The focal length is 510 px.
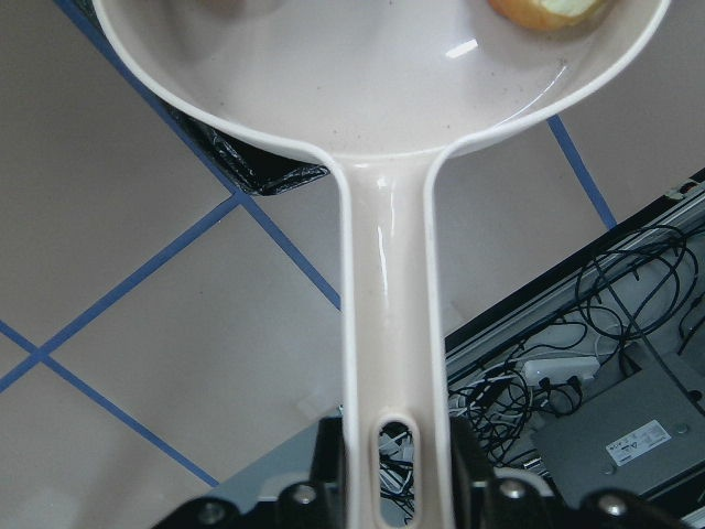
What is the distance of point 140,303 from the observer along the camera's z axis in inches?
17.62

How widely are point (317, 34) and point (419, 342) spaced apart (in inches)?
6.19

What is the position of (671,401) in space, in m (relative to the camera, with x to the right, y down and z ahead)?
(0.729, 0.316, 1.175)

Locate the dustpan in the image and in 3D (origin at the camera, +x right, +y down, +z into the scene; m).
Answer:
[386,99], at (0.014, -0.074, 0.232)

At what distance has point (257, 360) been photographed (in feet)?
1.60

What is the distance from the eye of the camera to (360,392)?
149 mm

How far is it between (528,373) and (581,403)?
16.2 cm

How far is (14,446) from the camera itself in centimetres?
50.4

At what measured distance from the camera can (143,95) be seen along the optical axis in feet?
1.22

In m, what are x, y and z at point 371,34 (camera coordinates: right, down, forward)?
(0.008, -0.105, 0.233)

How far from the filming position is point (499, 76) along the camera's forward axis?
0.23m

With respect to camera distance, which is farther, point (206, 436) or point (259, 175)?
point (206, 436)

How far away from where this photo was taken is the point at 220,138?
26.6 cm

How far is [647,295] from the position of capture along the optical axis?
124.9cm

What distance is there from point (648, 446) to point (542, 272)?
906 millimetres

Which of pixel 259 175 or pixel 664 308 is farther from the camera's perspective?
pixel 664 308

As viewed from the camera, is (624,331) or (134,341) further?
(624,331)

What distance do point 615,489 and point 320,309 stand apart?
1.232 feet
